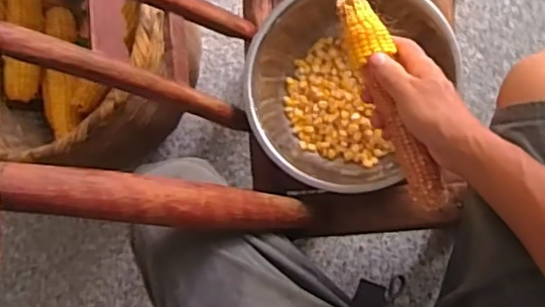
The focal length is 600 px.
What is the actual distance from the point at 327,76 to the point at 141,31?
0.783ft

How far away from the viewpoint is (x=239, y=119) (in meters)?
0.672

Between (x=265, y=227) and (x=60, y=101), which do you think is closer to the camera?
(x=265, y=227)

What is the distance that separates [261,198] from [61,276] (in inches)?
25.30

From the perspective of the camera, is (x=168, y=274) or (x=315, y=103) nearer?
(x=168, y=274)

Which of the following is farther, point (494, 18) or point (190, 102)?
point (494, 18)

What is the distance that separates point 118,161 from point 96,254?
1.006 ft

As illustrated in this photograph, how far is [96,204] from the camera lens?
0.463 m

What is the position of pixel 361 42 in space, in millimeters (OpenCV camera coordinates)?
(85, -106, 574)

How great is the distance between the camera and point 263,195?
1.914 ft

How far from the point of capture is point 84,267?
106.4 centimetres

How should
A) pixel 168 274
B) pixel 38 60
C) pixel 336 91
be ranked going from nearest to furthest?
pixel 38 60
pixel 168 274
pixel 336 91

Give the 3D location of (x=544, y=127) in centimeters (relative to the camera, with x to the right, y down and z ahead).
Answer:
(22.9, -2.2, 48.9)

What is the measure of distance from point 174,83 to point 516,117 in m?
0.315

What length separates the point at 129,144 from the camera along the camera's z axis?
81.5 centimetres

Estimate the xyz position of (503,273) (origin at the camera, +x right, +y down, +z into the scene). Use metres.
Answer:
(0.200, 0.104, 0.503)

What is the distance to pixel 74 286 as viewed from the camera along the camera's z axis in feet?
3.527

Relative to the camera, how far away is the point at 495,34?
37.01 inches

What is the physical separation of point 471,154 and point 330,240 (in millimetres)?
504

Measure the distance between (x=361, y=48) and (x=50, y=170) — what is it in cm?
29.6

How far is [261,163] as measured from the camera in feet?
2.359

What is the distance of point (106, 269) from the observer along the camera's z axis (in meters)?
1.054

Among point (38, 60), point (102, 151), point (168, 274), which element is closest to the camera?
point (38, 60)
